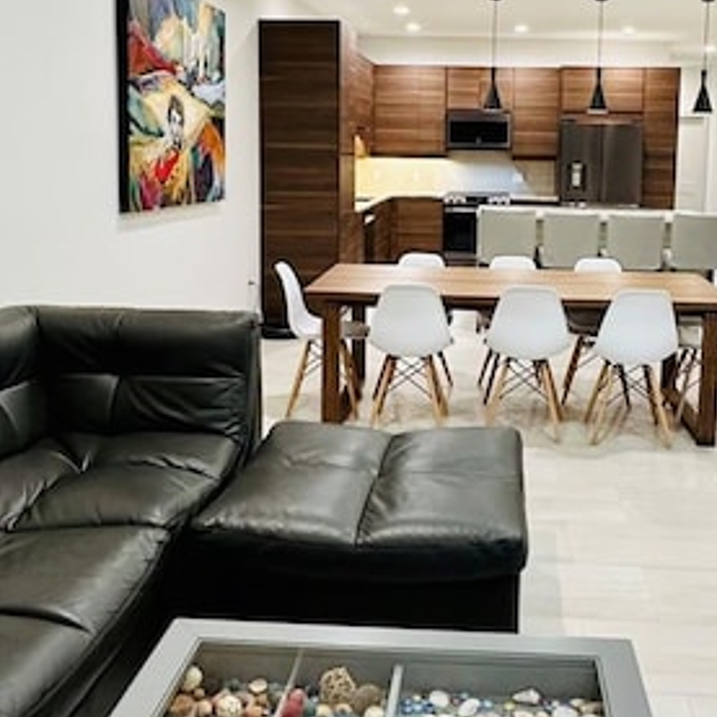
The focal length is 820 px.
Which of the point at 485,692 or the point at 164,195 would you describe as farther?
the point at 164,195

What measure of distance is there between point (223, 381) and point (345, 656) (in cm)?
131

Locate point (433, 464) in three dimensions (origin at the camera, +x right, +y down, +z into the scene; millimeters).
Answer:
(255, 322, 2696)

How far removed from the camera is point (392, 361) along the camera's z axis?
4.52 m

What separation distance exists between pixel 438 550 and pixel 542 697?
0.60 m

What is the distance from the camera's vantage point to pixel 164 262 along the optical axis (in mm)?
4511

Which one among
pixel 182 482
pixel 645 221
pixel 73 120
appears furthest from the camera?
pixel 645 221

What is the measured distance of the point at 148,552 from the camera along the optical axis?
2.20m

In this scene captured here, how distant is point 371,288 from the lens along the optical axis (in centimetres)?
424

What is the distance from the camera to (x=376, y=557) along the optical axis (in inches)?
89.3

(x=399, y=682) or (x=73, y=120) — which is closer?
(x=399, y=682)

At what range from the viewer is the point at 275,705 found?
67.7 inches

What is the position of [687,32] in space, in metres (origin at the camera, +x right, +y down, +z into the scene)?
(3.54, -3.51, 8.08)

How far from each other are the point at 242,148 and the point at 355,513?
12.5 ft

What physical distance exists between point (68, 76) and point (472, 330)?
392 cm

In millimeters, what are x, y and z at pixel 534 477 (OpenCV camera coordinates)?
(802, 509, 3704)

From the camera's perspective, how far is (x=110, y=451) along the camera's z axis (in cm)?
280

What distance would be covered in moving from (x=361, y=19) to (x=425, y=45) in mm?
1587

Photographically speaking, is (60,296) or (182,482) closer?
(182,482)

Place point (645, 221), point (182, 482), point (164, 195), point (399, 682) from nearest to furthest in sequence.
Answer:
point (399, 682)
point (182, 482)
point (164, 195)
point (645, 221)

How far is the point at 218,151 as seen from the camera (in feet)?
16.3

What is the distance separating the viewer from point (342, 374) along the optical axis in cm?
436

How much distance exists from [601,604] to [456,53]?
8.35m
